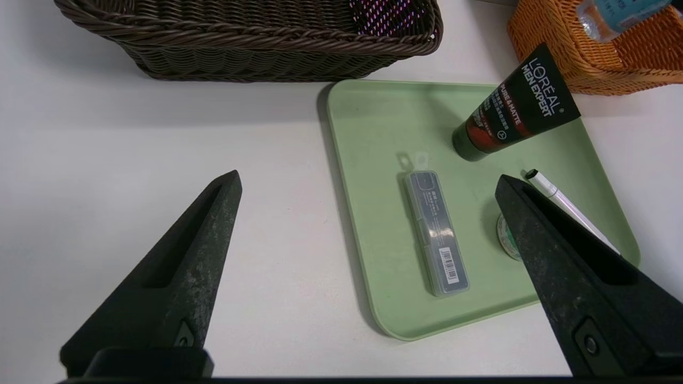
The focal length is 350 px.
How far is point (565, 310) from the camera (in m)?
0.084
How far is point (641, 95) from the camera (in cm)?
59.5
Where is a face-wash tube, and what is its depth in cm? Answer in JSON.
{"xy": [530, 105], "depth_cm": 32.0}
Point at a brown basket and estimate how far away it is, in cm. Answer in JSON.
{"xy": [233, 40], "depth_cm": 24.1}
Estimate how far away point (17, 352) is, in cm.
22.0
